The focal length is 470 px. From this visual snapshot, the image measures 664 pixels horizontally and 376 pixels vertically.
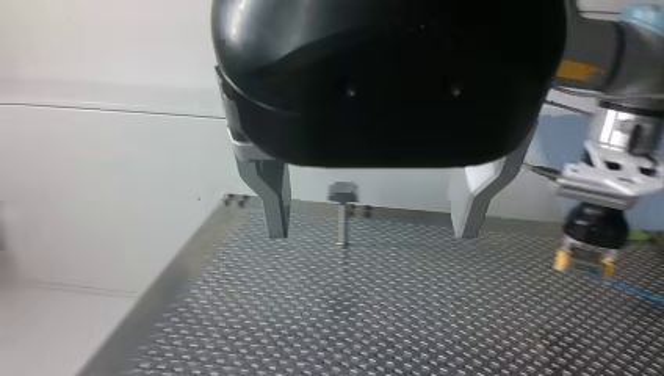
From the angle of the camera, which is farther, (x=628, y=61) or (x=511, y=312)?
(x=511, y=312)

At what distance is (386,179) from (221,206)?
608mm

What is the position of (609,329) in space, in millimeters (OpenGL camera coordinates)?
(350, -163, -613)

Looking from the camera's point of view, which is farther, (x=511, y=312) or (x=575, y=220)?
(x=511, y=312)

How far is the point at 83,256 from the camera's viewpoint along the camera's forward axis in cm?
164.8

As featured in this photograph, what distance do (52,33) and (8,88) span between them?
0.219 m

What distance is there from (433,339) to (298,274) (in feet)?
0.721

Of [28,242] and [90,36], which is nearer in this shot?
[90,36]

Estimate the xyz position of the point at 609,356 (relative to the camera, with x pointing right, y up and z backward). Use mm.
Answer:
(325, -183, -569)

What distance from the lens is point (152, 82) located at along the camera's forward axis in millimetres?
1505

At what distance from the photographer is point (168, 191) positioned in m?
1.476

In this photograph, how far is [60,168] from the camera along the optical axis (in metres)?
1.500

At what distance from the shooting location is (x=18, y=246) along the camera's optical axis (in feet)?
5.453

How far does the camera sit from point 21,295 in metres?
1.722

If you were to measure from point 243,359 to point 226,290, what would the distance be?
0.454 ft

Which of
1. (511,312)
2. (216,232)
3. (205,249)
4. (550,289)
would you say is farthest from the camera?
(216,232)

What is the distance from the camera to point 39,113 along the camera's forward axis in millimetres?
1426

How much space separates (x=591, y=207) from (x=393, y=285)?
0.274 m

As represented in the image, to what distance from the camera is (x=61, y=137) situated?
1.449 meters

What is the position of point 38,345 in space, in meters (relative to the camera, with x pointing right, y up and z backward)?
(-0.942, -0.448, -1.500)

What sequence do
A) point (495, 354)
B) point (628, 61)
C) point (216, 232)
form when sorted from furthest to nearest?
point (216, 232) > point (495, 354) > point (628, 61)

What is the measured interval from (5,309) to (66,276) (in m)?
0.223

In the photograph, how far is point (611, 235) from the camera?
576mm
